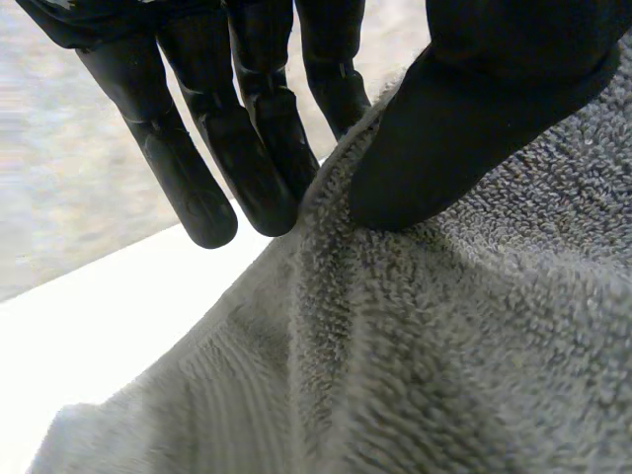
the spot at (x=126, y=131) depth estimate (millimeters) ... 461
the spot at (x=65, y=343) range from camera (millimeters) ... 308
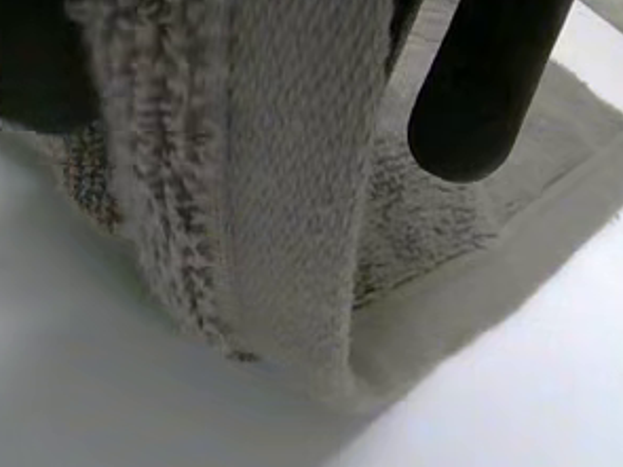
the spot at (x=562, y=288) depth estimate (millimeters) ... 247
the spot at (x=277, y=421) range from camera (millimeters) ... 157
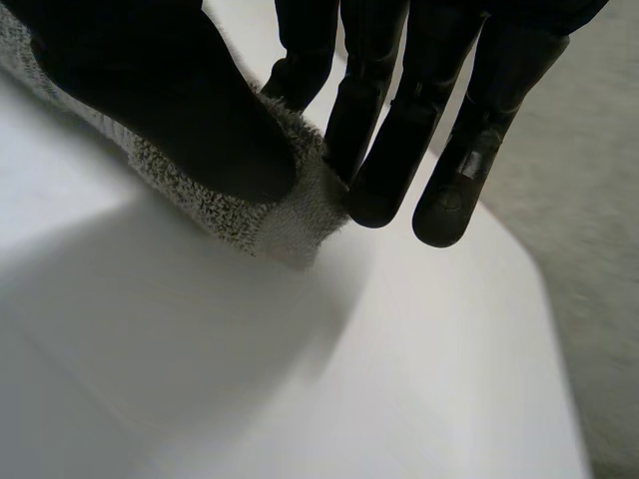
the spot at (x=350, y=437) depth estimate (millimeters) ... 157
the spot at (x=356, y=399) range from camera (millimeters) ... 170
